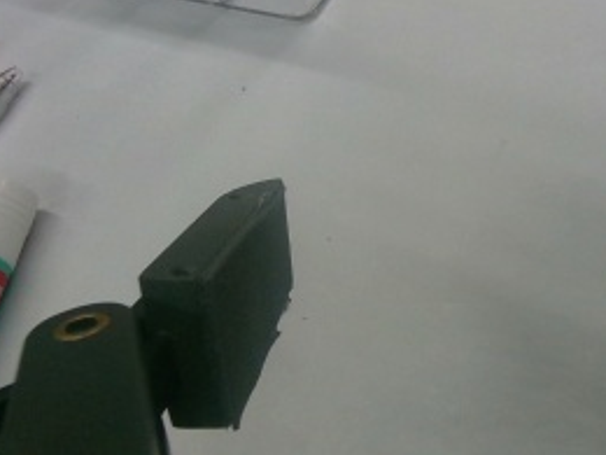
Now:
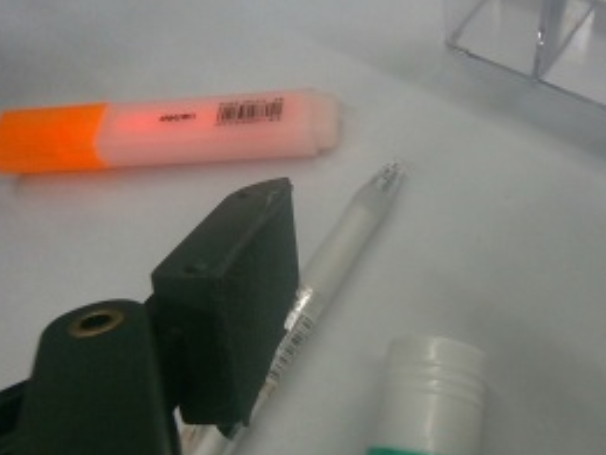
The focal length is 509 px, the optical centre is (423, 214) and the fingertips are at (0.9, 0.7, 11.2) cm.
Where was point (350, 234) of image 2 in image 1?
out of view
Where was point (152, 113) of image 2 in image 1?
out of view
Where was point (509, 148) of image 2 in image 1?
[121, 47]
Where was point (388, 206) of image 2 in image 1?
[5, 109]
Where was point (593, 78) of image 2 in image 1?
out of view
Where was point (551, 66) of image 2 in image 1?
out of view
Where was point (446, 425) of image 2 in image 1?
out of view
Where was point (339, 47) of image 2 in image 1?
out of view
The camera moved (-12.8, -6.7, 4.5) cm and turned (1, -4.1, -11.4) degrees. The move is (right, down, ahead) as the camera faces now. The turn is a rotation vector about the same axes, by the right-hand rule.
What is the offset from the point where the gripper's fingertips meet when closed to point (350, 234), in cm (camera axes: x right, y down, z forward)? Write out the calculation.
Match in image 1: out of view, so can't triangulate
Depth ≈ 15.9 cm
Right of the camera = (x − centre x) × depth / focal length = (350 − 423) × 15.9 / 509 = -2.3 cm
Down from the camera = (y − centre y) × depth / focal length = (234 − 214) × 15.9 / 509 = 0.6 cm
From the fingertips = (right, down, depth) − fingertips = (-2.3, 0.6, 15.9) − (0.9, 0.7, 11.2) = (-3.2, -0.1, 4.7) cm
Between the fingers? no
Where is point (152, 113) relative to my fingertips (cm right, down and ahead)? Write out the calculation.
Match in image 1: out of view, so can't triangulate
Depth ≈ 17.7 cm
Right of the camera = (x − centre x) × depth / focal length = (152 − 423) × 17.7 / 509 = -9.4 cm
Down from the camera = (y − centre y) × depth / focal length = (113 − 214) × 17.7 / 509 = -3.5 cm
From the fingertips = (right, down, depth) − fingertips = (-9.4, -3.5, 17.7) − (0.9, 0.7, 11.2) = (-10.3, -4.2, 6.5) cm
Between the fingers? no
